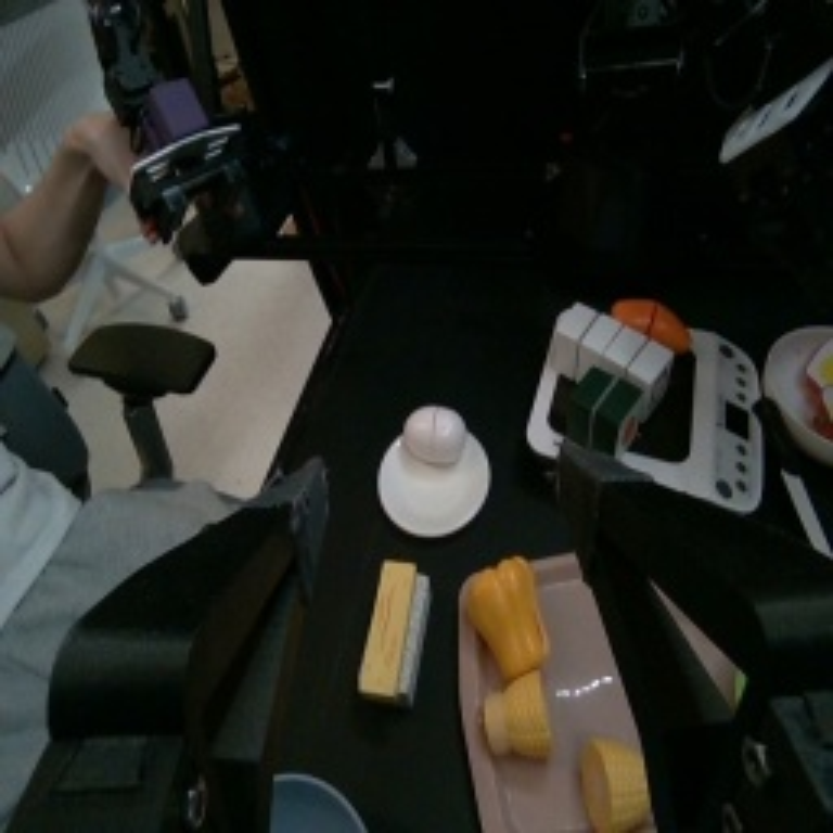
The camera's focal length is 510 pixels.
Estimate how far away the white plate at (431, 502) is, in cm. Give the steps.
Physical size: about 9.5 cm
Edges: (378, 491), (489, 481)
Apparent size = sqrt((489 - 378)^2 + (491 - 481)^2) = 111 px
Distance from the camera = focal length * physical size / apparent size = 510 * 9.5 / 111 = 43.6 cm
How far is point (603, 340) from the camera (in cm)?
43.0
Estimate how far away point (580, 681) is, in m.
0.341
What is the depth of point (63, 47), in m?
1.439
